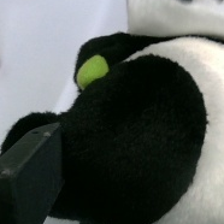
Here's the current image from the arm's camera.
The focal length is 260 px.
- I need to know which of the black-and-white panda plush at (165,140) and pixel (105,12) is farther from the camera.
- pixel (105,12)
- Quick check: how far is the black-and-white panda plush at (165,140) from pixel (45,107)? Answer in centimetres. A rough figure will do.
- 20 cm
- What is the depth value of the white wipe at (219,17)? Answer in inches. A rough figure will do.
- 5 in
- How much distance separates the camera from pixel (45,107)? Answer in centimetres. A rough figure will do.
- 28 cm
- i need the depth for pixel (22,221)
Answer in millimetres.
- 67 mm
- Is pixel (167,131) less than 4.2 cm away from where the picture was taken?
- nope
